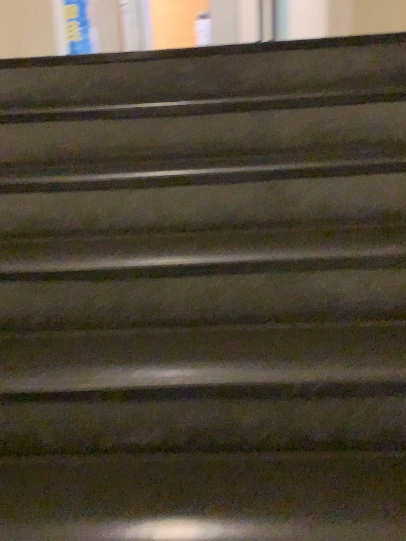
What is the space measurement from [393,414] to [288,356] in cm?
24

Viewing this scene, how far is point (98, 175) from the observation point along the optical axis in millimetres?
1638

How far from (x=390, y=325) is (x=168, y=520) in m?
0.67

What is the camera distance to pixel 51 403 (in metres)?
1.21

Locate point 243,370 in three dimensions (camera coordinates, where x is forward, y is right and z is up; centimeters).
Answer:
(120, 8, -20)

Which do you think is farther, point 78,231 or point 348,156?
point 348,156

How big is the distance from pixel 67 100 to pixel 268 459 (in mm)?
1427

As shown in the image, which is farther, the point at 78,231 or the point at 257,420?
the point at 78,231

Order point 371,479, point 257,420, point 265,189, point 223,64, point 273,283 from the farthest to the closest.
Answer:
1. point 223,64
2. point 265,189
3. point 273,283
4. point 257,420
5. point 371,479

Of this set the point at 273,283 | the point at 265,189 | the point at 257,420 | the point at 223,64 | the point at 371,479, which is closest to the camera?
the point at 371,479

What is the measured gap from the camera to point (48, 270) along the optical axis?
140cm

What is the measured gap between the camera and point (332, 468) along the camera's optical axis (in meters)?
1.15

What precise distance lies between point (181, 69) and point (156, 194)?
63cm

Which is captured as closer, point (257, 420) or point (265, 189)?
point (257, 420)

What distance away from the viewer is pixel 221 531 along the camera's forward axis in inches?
38.9

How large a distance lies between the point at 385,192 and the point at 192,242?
0.53 m

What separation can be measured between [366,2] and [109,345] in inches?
64.0

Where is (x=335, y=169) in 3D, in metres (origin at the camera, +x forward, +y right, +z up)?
(1.66, 0.37, 0.28)

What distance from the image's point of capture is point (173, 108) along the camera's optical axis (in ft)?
5.96

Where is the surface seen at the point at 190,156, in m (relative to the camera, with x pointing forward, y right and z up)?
(1.84, -0.04, 0.35)

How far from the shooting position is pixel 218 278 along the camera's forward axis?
4.57ft

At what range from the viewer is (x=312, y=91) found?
6.29 ft

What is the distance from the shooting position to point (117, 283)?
4.62 feet
